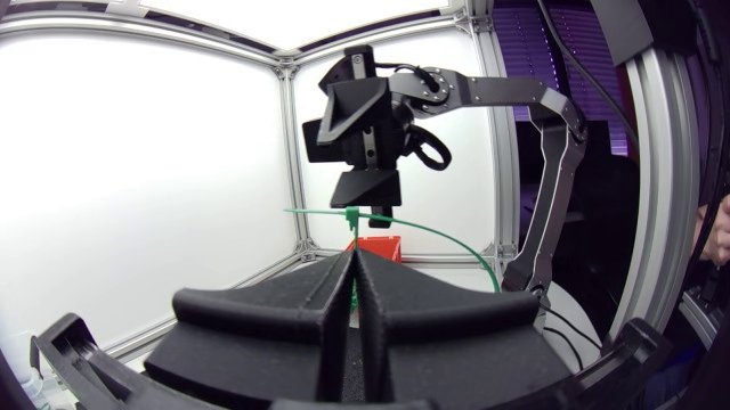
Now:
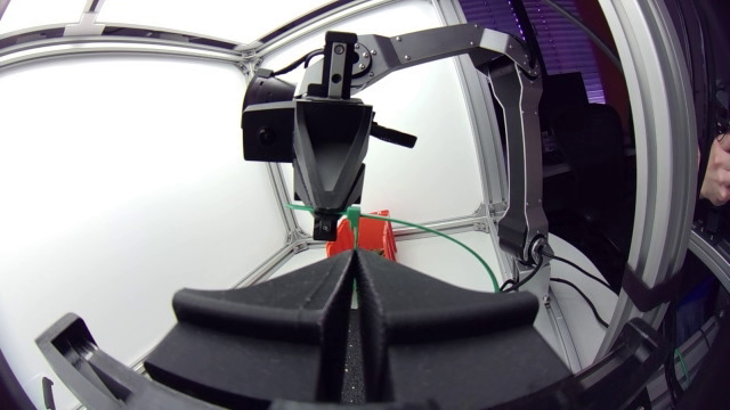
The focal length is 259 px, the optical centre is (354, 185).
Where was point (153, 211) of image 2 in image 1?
[170, 199]
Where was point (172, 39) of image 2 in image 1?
[214, 34]
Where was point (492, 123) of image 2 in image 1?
[514, 164]
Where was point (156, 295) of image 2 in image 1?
[159, 280]
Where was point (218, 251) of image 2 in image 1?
[227, 248]
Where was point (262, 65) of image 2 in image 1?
[298, 73]
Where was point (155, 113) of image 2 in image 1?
[187, 104]
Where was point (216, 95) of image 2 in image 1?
[249, 96]
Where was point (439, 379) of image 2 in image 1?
on the gripper
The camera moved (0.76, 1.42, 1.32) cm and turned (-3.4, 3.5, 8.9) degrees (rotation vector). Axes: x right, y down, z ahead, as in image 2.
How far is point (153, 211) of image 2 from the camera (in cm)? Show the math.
In image 1: (170, 199)
Lens distortion: too large to triangulate
Depth ~ 49.7 cm
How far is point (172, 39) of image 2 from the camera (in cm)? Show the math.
In image 1: (214, 34)
Lens distortion: too large to triangulate
Depth ~ 54.2 cm
